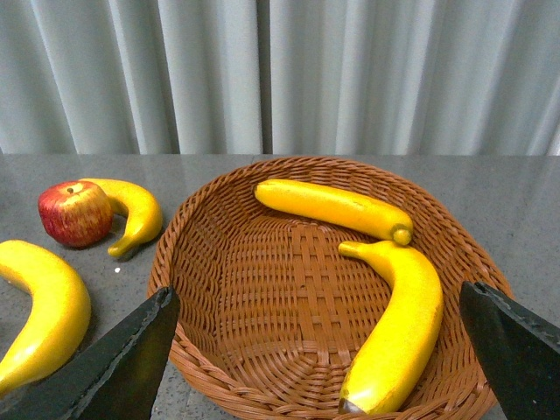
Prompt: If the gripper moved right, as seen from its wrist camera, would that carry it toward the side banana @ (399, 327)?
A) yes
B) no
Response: A)

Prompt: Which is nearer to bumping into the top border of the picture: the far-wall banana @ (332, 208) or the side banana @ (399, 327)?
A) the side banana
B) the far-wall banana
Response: B)

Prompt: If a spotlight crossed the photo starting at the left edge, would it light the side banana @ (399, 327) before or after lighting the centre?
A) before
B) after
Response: B)

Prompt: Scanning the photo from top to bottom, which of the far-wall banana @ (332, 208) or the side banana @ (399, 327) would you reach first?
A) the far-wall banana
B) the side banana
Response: A)

